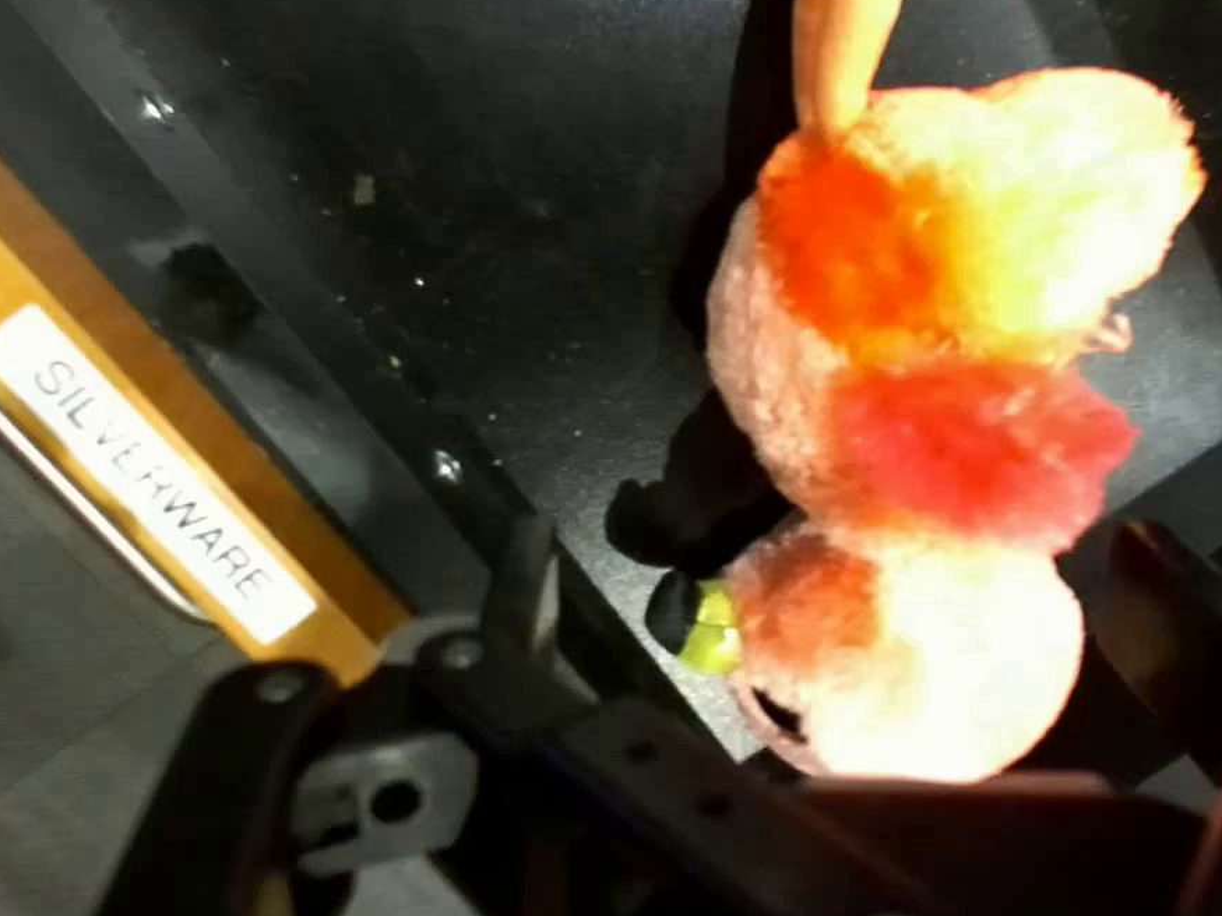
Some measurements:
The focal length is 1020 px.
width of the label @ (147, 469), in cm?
Approximately 1.3 cm.
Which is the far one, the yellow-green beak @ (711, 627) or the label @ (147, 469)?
The yellow-green beak.
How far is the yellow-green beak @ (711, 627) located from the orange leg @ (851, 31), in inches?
Approximately 5.5 in.
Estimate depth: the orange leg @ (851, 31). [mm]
Approximately 199 mm.
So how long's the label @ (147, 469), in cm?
Approximately 7.1 cm.
